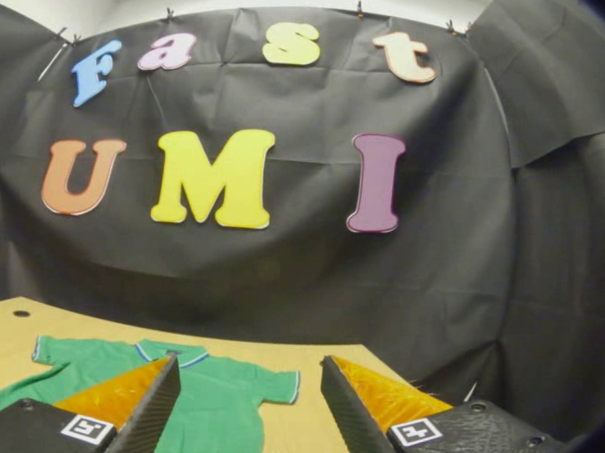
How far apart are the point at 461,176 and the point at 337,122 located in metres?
0.422

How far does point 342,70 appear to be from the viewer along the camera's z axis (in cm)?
85.2

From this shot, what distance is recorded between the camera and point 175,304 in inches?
29.13

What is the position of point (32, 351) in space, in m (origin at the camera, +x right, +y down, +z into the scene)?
(-0.567, 0.311, 0.356)

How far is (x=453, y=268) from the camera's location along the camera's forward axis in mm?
740

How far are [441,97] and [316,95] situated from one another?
17.11 inches

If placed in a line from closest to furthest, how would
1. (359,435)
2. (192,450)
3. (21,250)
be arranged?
(359,435) < (192,450) < (21,250)

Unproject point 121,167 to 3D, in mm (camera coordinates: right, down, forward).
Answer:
(-558, -218, 765)

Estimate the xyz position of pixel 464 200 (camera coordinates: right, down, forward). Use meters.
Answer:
(0.491, -0.091, 0.773)

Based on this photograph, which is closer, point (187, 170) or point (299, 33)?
point (187, 170)

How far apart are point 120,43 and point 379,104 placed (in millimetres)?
1136

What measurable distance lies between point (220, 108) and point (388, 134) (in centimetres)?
51.4

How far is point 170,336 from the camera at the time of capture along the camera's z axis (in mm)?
672

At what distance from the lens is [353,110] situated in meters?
0.825

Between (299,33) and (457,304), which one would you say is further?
(299,33)

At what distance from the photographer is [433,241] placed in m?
0.765

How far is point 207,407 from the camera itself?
1.271 ft

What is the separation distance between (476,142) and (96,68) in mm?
1505

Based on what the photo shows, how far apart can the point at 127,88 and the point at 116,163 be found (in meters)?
0.360

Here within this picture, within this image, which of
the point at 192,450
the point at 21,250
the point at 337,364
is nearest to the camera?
the point at 337,364

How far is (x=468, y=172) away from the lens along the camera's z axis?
0.787 m

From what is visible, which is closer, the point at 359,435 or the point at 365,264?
the point at 359,435

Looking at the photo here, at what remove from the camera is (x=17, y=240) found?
662 millimetres
